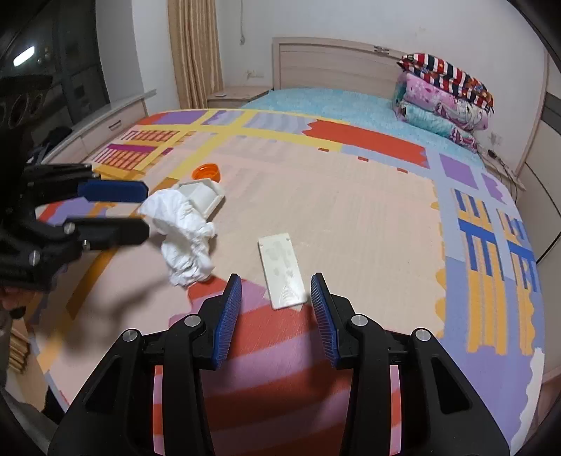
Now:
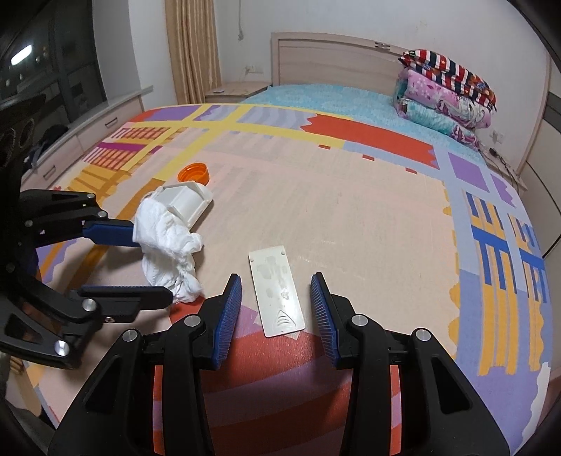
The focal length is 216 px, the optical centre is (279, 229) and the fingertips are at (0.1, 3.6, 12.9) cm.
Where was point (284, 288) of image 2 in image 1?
[289, 267]
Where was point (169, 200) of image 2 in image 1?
[187, 194]
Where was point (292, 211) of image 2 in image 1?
[295, 205]
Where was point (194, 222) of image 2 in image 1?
[209, 214]
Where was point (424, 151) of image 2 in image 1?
[417, 153]
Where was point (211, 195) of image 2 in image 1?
[223, 191]
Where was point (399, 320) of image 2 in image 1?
[388, 298]
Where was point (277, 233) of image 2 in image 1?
[282, 224]
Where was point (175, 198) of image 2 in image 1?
[192, 193]
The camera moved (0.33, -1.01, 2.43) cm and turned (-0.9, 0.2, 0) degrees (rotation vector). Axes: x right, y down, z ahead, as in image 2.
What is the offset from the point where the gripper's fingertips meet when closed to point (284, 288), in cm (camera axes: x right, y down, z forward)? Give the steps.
In image 1: (289, 267)
Lens distortion: small
With the camera's turn undone = (289, 267) rotated by (0.9, -0.2, 0) degrees = (288, 264)
Disparity in y = 264 − 288 = -24 px
Pixels from centre = 264 − 229 = 35 px
Depth = (focal length × move down − pixels from centre × move ahead) / disparity = (216 × (-1.01) − 35 × 2.43) / (-24) = (-218.16 − 85.05) / (-24) = -303.21 / (-24) = 12.6 cm
Right of the camera = (x − centre x) × depth / focal length = (284 − 279) × 12.6 / 216 = 0.3 cm
Down from the camera = (y − centre y) × depth / focal length = (288 − 229) × 12.6 / 216 = 3.4 cm
From the fingertips = (right, down, depth) − fingertips = (0.3, 3.4, 12.6) − (0.1, 3.6, 12.9) = (0.2, -0.2, -0.3) cm
Is that point where the fingertips would close? yes
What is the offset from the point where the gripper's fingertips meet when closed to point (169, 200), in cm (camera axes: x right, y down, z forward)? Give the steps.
In image 1: (187, 194)
Lens distortion: too large to triangulate
Depth by eye ≈ 14.4 cm
Right of the camera ≈ -8.2 cm
Down from the camera ≈ -2.2 cm
From the fingertips = (right, down, depth) − fingertips = (-8.2, -2.2, 14.4) − (0.1, 3.6, 12.9) = (-8.3, -5.8, 1.5) cm
Is that point where the fingertips would close? no
